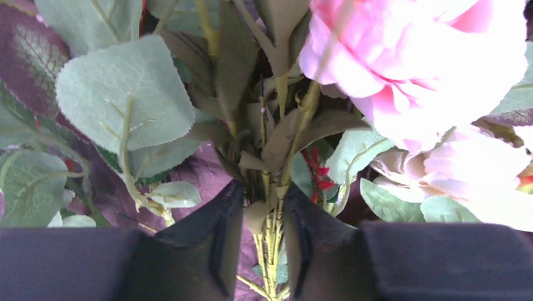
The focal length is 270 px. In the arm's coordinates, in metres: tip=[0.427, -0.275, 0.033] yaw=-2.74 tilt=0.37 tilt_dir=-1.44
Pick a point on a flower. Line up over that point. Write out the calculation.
Flower: pixel (428, 64)
Spot straight below the gripper: (261, 184)
Offset right in the picture ≈ 0.040 m
Offset up in the picture ≈ 0.074 m
Picture right, in the arm's axes = (cos(yaw), sin(yaw)) = (cos(-2.74), sin(-2.74)) = (-0.920, -0.391)
Picture up, in the arm's axes = (-sin(yaw), cos(yaw)) = (0.391, -0.920)
Move = offset right × picture right + offset up × picture up = 0.040 × (-0.920, -0.391) + 0.074 × (0.391, -0.920) = (-0.008, -0.084) m
Goal = tip + move = (0.427, -0.275) + (-0.008, -0.084) = (0.419, -0.359) m
Length of the move = √((-0.008)² + (-0.084)²) = 0.084 m
Lined up before the move (within 0.02 m)? 0.084 ≥ 0.02, so no
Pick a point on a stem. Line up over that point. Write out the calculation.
Stem: pixel (165, 18)
Spot straight below the gripper: (261, 184)
Offset right in the picture ≈ -0.033 m
Offset up in the picture ≈ 0.084 m
Picture right, in the arm's axes = (cos(yaw), sin(yaw)) = (cos(-2.74), sin(-2.74)) = (-0.920, -0.391)
Picture up, in the arm's axes = (-sin(yaw), cos(yaw)) = (0.391, -0.920)
Move = offset right × picture right + offset up × picture up = -0.033 × (-0.920, -0.391) + 0.084 × (0.391, -0.920) = (0.063, -0.064) m
Goal = tip + move = (0.427, -0.275) + (0.063, -0.064) = (0.490, -0.339) m
Length of the move = √(0.063² + (-0.064)²) = 0.090 m
Lined up before the move (within 0.02 m)? 0.090 ≥ 0.02, so no
